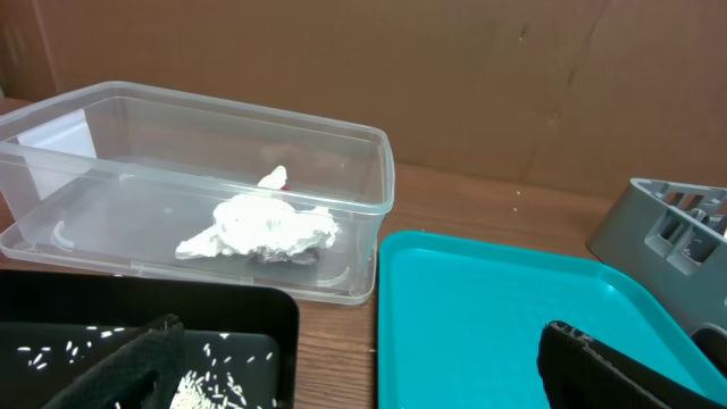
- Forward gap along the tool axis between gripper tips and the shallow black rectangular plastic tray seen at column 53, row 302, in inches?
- ~4.8 in
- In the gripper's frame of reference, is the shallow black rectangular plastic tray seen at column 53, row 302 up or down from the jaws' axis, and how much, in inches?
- 3.8 in down
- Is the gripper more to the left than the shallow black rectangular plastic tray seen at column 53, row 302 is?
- No
